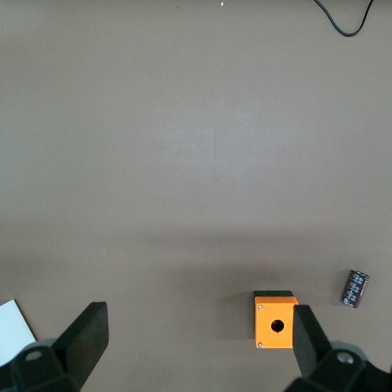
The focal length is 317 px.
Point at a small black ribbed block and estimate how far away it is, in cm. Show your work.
Pixel: (355, 288)
Edges: (348, 305), (360, 272)
Apparent size = √((360 − 348)² + (305 − 272)²) = 35 px
True size ≈ 6.3 cm
Depth = focal length × true size / apparent size = 317 × 6.3 / 35 = 57.1 cm
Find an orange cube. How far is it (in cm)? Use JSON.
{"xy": [275, 322], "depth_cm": 53.2}
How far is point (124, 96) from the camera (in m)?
0.57
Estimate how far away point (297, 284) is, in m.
0.59
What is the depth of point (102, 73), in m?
0.56
